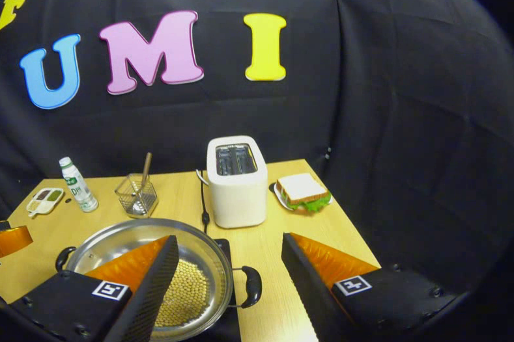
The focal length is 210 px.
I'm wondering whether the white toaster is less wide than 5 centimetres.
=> No
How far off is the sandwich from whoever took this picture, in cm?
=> 48.4 centimetres
